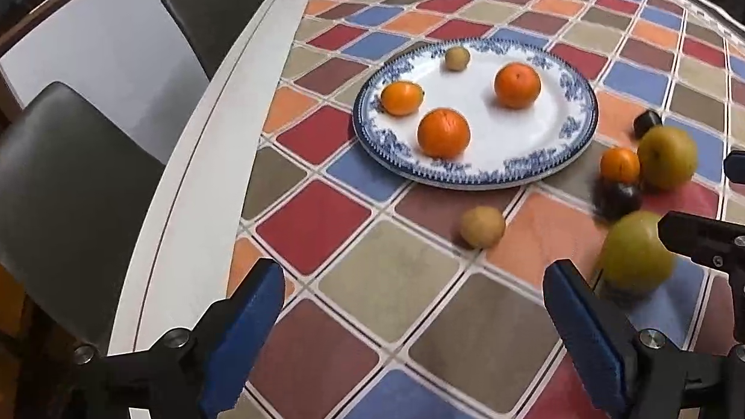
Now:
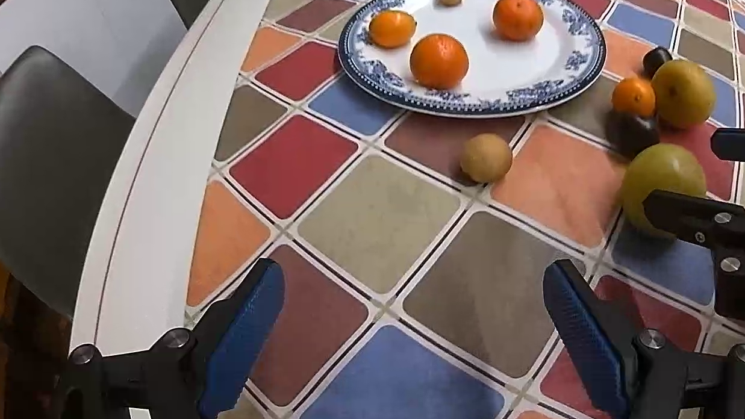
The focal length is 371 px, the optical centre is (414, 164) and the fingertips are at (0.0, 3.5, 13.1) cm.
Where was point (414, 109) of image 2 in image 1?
[420, 180]
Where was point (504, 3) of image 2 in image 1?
[504, 73]
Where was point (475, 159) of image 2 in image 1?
[473, 228]
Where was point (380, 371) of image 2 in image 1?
[388, 405]
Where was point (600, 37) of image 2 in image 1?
[593, 102]
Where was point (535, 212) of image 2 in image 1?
[524, 274]
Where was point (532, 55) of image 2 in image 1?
[530, 122]
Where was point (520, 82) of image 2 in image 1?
[516, 152]
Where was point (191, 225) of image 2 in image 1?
[222, 281]
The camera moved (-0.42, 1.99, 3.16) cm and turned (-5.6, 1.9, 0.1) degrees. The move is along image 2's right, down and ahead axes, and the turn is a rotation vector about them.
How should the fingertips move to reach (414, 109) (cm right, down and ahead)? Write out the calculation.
Same point in image 1: (420, 180)
Lens distortion: small
Without the rotation = (420, 180) rotated by (5.6, -1.9, -0.1) degrees = (408, 144)
Shift in y = 144 - 109 = 35 px
Pixels from centre = 144 - 164 = -20 px
Depth = (focal length * move down - pixels from centre * move ahead) / shift = (371 * 1.99 - (-20) * 3.16) / 35 = (738.29 - (-63.2)) / 35 = 801.49 / 35 = 22.9 cm
Right of the camera = (x - centre x) * depth / focal length = (414 - 414) * 22.9 / 371 = 0.0 cm
Down from the camera = (y - centre y) * depth / focal length = (109 - 164) * 22.9 / 371 = -3.4 cm
From the fingertips = (right, down, depth) - fingertips = (0.0, -3.4, 22.9) - (0.0, 3.5, 13.1) = (0.0, -6.9, 9.8) cm
Between the fingers? no
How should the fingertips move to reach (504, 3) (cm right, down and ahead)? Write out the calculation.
Same point in image 1: (504, 73)
Lens distortion: too large to triangulate
Depth: about 26.7 cm
Right of the camera: about 7.1 cm
Down from the camera: about -12.7 cm
From the fingertips = (right, down, depth) - fingertips = (7.1, -12.7, 26.7) - (0.0, 3.5, 13.1) = (7.1, -16.2, 13.6) cm
Between the fingers? no
